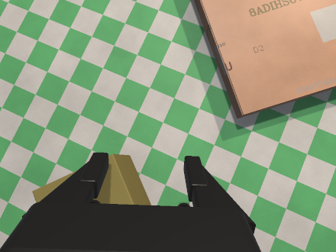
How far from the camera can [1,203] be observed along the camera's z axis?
219 mm

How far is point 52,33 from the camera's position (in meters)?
0.240

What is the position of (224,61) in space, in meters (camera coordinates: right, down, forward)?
(0.049, -0.056, 0.209)

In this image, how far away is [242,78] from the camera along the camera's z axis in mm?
207

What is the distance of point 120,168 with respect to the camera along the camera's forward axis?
163mm

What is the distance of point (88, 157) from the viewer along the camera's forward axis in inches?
8.71

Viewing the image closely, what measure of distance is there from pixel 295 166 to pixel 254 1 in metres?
0.150

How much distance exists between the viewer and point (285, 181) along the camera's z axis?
0.212 m

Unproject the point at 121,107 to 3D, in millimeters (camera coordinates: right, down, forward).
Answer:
(-45, -18, 227)

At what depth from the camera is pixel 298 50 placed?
20.8 cm

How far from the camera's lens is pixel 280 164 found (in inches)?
8.43

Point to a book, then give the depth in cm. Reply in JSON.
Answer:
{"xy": [287, 7], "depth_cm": 21.4}
